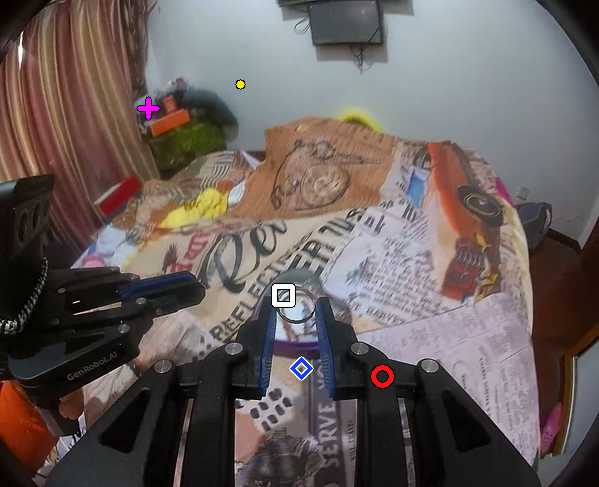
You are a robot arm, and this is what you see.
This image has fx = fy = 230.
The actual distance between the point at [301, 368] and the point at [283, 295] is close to 8.4 cm.
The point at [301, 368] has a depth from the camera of 20.4 cm.
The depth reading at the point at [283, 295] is 25.3 cm.
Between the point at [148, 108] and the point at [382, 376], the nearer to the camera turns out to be the point at [382, 376].
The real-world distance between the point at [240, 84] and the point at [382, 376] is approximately 176.3 cm.
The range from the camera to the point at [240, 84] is 130.7 cm.
